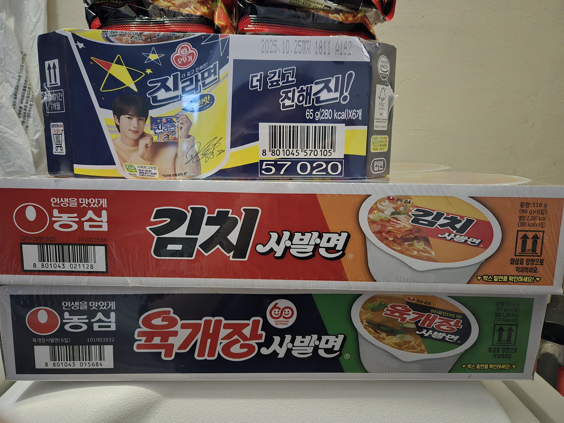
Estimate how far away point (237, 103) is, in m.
0.34
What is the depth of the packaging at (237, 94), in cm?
39.2
